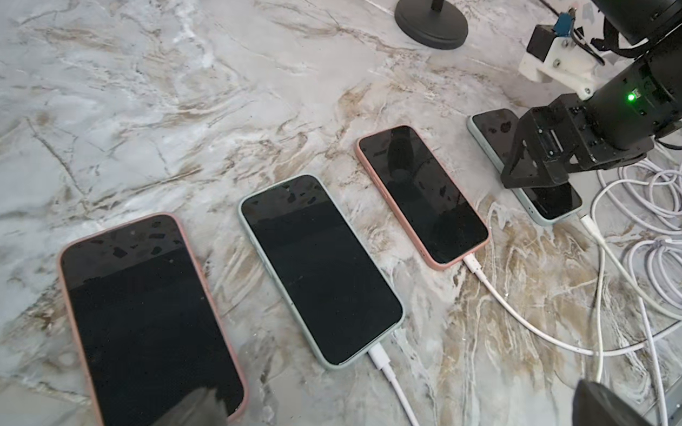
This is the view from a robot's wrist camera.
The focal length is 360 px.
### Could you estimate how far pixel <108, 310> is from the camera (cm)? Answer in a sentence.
From the lens, pixel <108, 310> is about 25.4 cm away.

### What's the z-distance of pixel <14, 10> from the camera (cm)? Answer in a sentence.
Pixel <14, 10> is at a depth of 38.6 cm.

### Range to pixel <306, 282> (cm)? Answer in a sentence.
Relative to the camera, pixel <306, 282> sits at a depth of 27.9 cm.

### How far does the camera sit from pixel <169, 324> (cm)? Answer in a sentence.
From the lens, pixel <169, 324> is about 25.4 cm away.

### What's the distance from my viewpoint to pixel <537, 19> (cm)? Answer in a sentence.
Looking through the camera, pixel <537, 19> is about 56.8 cm away.

